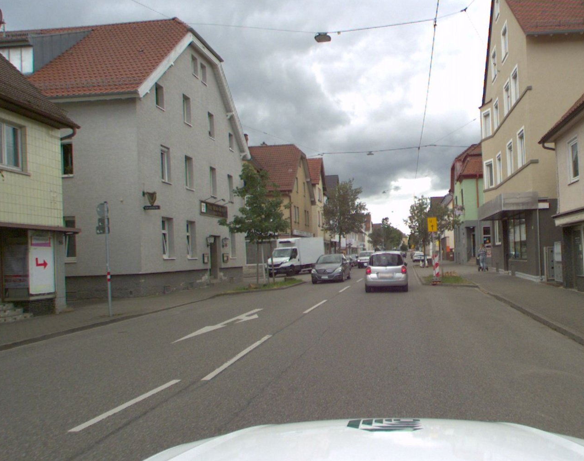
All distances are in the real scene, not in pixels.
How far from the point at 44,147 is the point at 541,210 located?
685 inches

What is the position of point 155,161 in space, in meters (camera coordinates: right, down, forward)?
(-5.49, -2.85, 20.66)

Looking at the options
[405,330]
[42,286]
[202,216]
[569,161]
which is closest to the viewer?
[405,330]

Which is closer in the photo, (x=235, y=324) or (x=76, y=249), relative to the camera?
(x=235, y=324)

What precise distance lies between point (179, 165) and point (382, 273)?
11.6 m

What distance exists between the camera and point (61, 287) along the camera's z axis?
605 inches

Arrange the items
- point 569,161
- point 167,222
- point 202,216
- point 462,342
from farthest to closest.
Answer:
point 202,216 > point 167,222 > point 569,161 > point 462,342

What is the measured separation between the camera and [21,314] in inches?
543

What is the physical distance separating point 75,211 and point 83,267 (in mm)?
2199

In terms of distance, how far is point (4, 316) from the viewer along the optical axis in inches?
522

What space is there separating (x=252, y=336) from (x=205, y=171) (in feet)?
58.1

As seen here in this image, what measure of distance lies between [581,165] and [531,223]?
5.62m

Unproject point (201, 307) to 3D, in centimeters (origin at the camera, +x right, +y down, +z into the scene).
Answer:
(-263, 239, 1455)

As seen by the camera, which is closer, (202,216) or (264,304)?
(264,304)

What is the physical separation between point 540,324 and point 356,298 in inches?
270

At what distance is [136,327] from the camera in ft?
36.3

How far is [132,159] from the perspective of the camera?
19343mm

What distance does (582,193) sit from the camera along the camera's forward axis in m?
11.7

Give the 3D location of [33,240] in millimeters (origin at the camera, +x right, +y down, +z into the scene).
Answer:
(-7119, 321, 14415)

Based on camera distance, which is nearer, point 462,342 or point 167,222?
point 462,342

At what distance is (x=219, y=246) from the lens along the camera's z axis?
86.7 feet

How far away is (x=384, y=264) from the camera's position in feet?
52.2

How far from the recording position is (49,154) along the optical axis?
15290 millimetres
